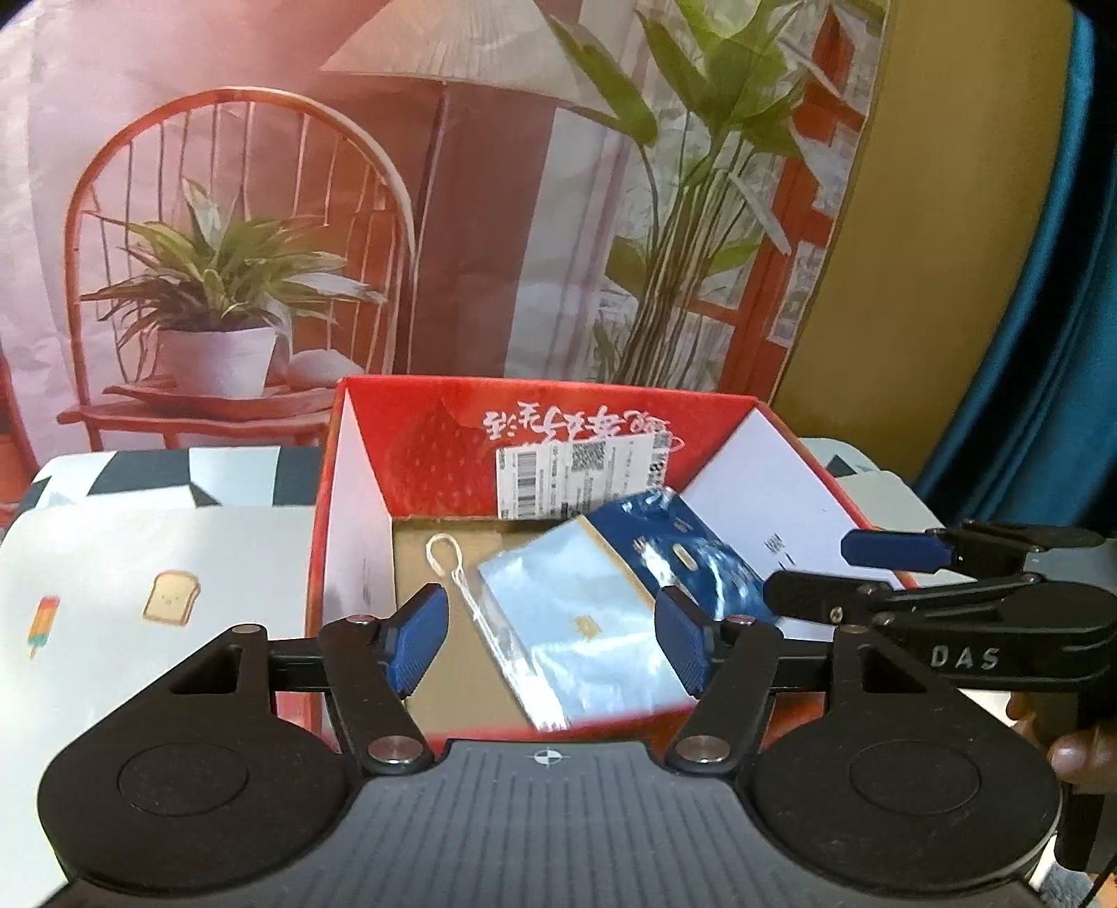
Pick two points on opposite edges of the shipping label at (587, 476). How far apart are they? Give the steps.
True span: about 12.7 cm
Endpoints: (496, 485), (665, 469)
Span in the image = sqrt((665 - 496)^2 + (485 - 469)^2) = 170 px
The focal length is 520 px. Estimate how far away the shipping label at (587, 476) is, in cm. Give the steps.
Depth = focal length * true span / span in the image = 520 * 12.7 / 170 = 38.8 cm
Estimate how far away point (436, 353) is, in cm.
54.1
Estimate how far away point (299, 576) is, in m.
0.32
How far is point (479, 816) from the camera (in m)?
0.05
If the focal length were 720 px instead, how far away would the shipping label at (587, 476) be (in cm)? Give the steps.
Depth = focal length * true span / span in the image = 720 * 12.7 / 170 = 53.8 cm
